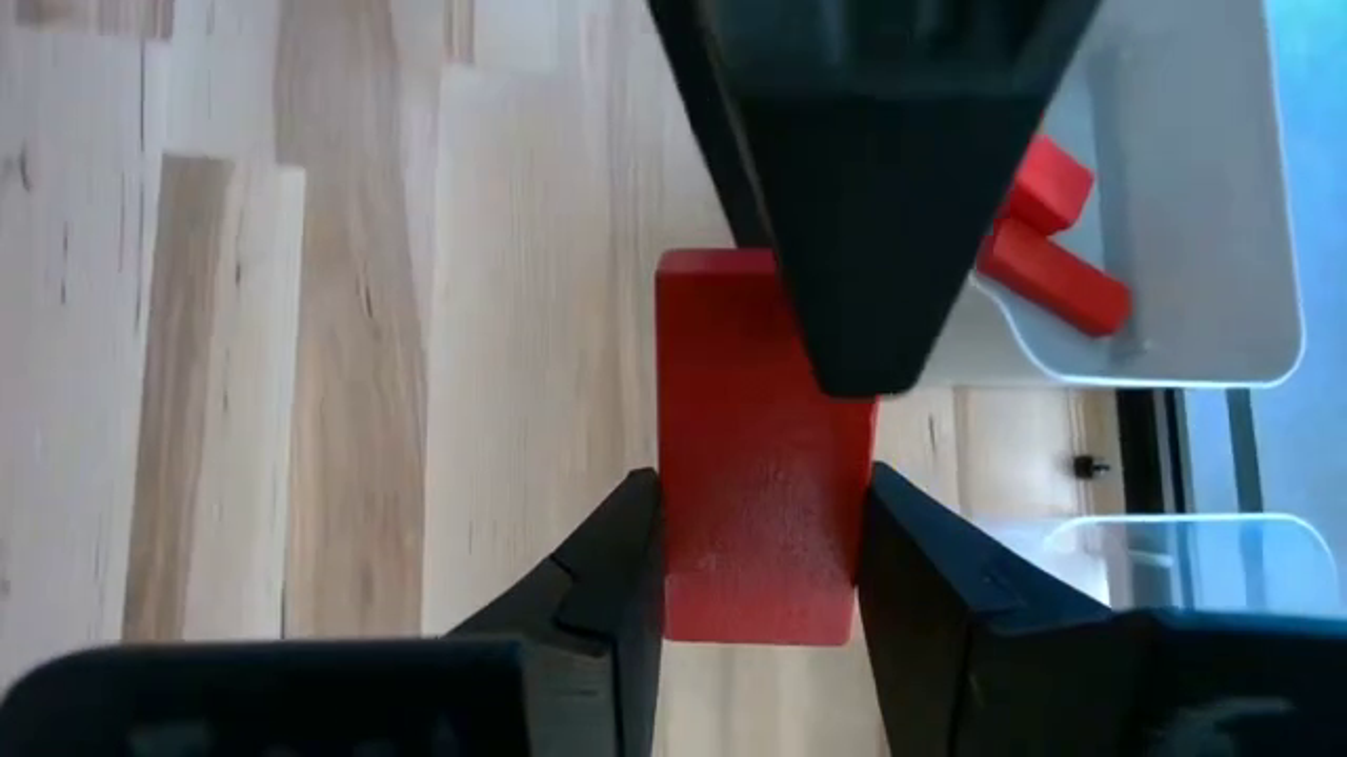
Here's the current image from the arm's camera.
Q: Set the gripper width for the red block: how wide is it?
A: 2.9 centimetres
Q: If I'm looking through this camera, how far away is the red block?
A: 9.4 centimetres
